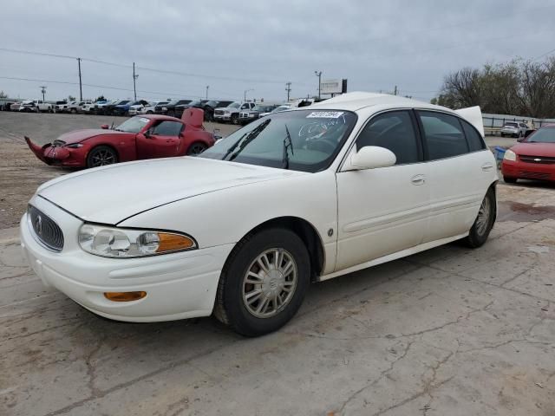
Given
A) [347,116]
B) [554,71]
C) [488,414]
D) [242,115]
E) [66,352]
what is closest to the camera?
[488,414]

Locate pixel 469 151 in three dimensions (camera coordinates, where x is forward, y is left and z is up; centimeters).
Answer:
(470, -195, 58)

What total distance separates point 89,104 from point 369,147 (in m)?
49.1

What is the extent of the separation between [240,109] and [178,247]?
3528 cm

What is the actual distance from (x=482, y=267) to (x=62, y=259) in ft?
12.3

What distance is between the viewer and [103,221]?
2512 mm

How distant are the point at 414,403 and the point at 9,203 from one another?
6736 millimetres

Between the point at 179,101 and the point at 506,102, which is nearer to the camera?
the point at 179,101

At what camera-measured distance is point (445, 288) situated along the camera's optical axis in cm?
396

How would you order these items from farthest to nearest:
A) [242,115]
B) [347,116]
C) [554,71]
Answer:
[554,71] > [242,115] > [347,116]

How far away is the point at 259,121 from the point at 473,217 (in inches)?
92.7

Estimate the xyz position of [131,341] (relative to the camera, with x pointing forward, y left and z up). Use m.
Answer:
(2.97, 0.94, -0.86)

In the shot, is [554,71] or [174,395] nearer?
[174,395]

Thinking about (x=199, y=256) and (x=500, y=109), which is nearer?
(x=199, y=256)

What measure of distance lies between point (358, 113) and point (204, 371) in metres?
2.28

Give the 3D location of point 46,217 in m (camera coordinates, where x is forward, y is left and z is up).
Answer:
(2.88, 1.44, -0.06)

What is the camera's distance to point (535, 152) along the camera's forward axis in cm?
980

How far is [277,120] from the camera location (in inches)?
165

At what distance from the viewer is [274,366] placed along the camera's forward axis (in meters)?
2.72

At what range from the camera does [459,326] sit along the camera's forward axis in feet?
10.7

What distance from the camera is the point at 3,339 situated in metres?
2.96

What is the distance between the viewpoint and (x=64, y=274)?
2580 mm

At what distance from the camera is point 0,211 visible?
654 cm
